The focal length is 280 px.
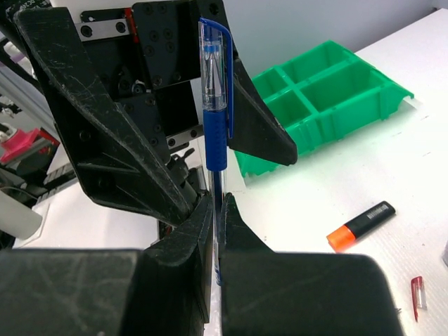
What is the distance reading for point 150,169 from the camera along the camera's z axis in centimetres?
12.5

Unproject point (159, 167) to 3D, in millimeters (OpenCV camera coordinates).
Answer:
(-29, 0, 126)

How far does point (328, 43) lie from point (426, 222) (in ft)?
1.485

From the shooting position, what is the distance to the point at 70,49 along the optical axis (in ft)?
0.427

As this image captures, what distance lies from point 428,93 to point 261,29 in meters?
0.392

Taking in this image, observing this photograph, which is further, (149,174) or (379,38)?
(379,38)

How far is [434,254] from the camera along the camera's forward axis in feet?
1.127

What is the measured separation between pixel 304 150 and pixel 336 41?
0.382m

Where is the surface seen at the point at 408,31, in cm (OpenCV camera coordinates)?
(45.4, -33.4, 65.8)

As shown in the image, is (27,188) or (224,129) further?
(27,188)

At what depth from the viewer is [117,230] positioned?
643 mm

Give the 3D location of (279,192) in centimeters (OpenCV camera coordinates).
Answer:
(10.4, 4.5, 51.5)

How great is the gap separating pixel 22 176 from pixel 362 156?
189.4cm

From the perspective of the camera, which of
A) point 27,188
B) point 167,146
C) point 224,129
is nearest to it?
point 224,129

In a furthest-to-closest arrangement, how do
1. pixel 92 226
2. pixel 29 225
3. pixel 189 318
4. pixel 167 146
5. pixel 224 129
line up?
pixel 29 225 → pixel 92 226 → pixel 167 146 → pixel 224 129 → pixel 189 318

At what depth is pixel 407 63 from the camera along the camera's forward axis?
1.940ft

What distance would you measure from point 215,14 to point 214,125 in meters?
0.100

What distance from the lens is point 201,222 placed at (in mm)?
103

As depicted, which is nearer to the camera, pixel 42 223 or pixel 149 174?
pixel 149 174

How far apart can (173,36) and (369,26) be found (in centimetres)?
73.6

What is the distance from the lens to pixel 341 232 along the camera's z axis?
399mm

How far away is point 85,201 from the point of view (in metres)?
0.785

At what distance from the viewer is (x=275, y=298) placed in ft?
0.099
